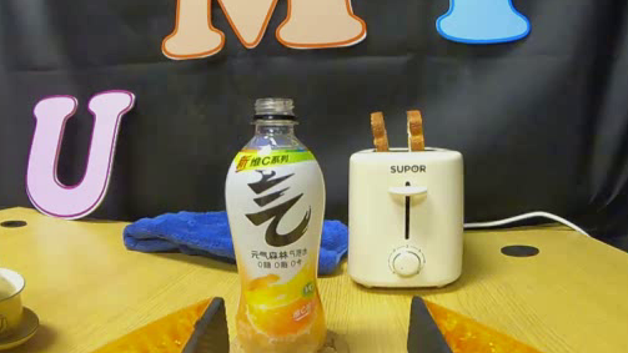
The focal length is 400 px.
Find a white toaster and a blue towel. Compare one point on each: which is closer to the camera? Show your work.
White toaster: at (407, 185), depth ≈ 40.9 cm
Blue towel: at (180, 232), depth ≈ 53.5 cm
Comparison: 40.9 < 53.5
Closer to the camera: white toaster
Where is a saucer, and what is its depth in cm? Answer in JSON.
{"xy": [24, 332], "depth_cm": 22.0}
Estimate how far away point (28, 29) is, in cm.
83.0
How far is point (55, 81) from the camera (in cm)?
82.3
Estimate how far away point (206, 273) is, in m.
0.479
